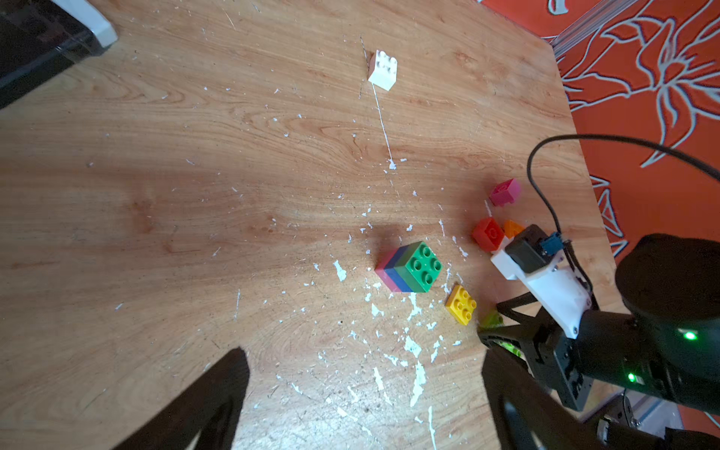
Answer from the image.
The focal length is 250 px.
Going 0.14 m along the direction the fingers point: short of the red brick located at (486,233) still? Answer yes or no. Answer: Yes.
After going 0.5 m forward, am I still short of the pink brick located at (505,192)? Answer yes or no. Answer: No.
How far does the red brick located at (486,233) sit to either side of the jaws (meters)? Answer: Right by 0.163 m.
